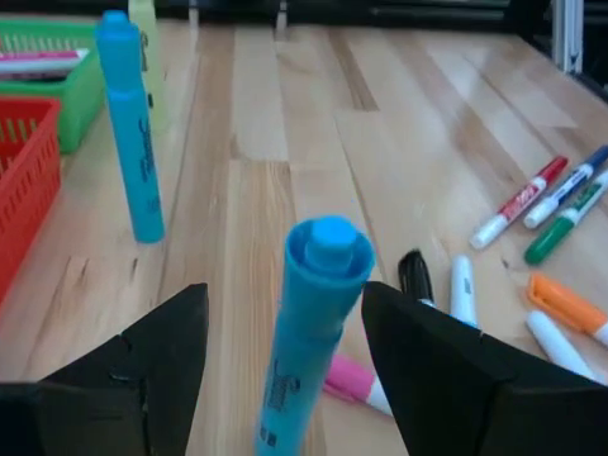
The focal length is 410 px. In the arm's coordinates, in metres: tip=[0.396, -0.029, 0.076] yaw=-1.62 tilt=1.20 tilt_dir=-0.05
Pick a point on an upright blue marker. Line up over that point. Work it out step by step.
Upright blue marker: pixel (307, 332)
Going straight down, the gripper lands at: (290, 303)
Gap right in the picture: about 0.002 m
Gap up in the picture: about -0.016 m
Picture right, in the arm's axes = (cos(yaw), sin(yaw)) = (cos(-1.62), sin(-1.62)) = (-0.049, -0.999)
Picture up, in the arm's axes = (-sin(yaw), cos(yaw)) = (0.999, -0.049)
Move = gap right * picture right + gap up * picture up = 0.002 * (-0.049, -0.999) + (-0.016) * (0.999, -0.049) = (-0.016, -0.001) m
New position = tip + move = (0.396, -0.029) + (-0.016, -0.001) = (0.380, -0.030) m
Distance to move = sqrt((-0.016)^2 + (-0.001)^2) = 0.016 m
Lined up already (within 0.02 m)? 0.016 < 0.02, so yes
